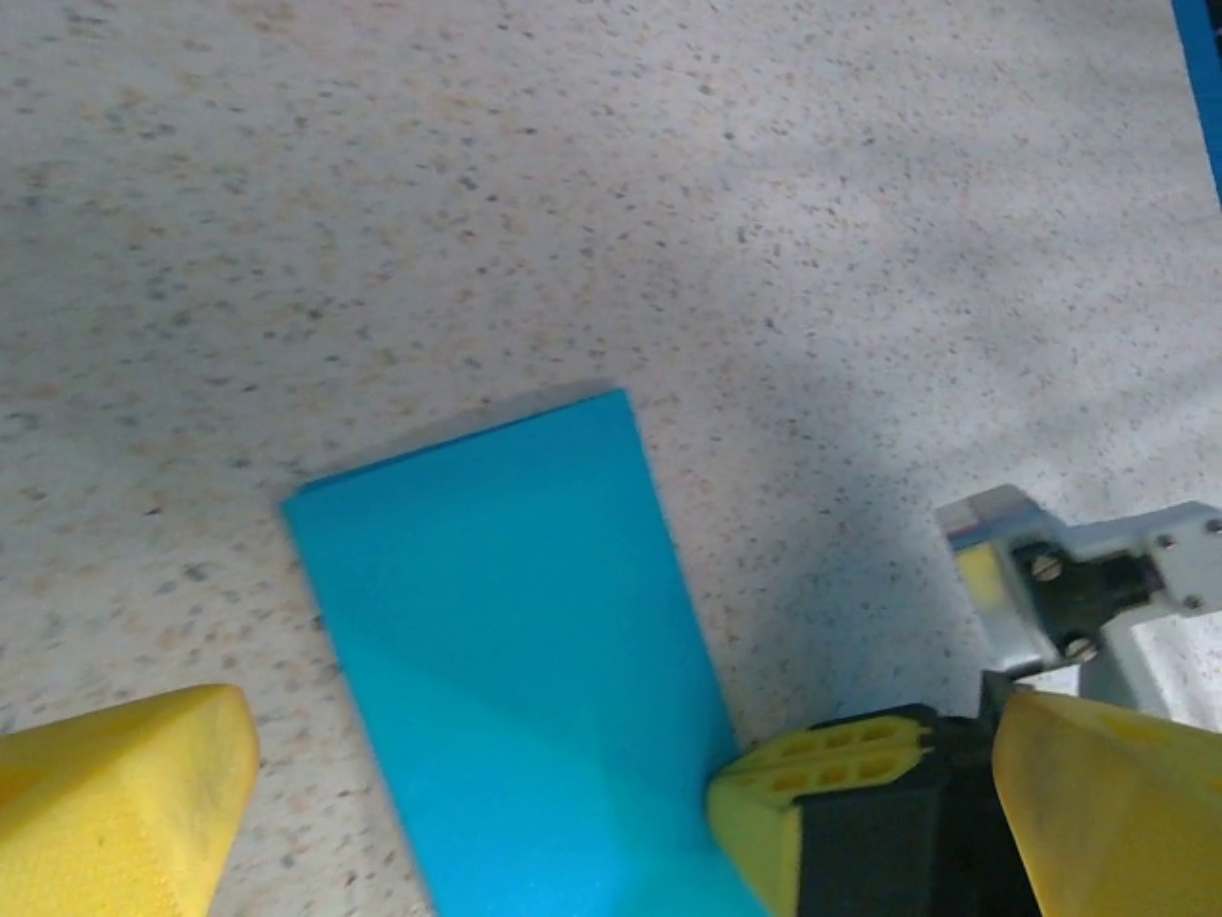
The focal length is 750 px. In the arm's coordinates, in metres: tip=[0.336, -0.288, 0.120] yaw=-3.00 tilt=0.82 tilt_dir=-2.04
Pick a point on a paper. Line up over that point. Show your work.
Paper: pixel (506, 633)
Spot straight below the gripper: (397, 657)
Offset right in the picture: about 0.029 m
Offset up in the picture: about 0.006 m
Picture right, in the arm's axes = (cos(yaw), sin(yaw)) = (cos(-3.00), sin(-3.00)) = (-0.990, -0.141)
Picture up, in the arm's axes = (-sin(yaw), cos(yaw)) = (0.141, -0.990)
Move = offset right * picture right + offset up * picture up = 0.029 * (-0.990, -0.141) + 0.006 * (0.141, -0.990) = (-0.028, -0.010) m
Target = tip + move = (0.336, -0.288) + (-0.028, -0.010) = (0.308, -0.298) m
Length of the move = sqrt((-0.028)^2 + (-0.010)^2) = 0.030 m
Lined up before moving (within 0.02 m)? 0.030 >= 0.02, so no
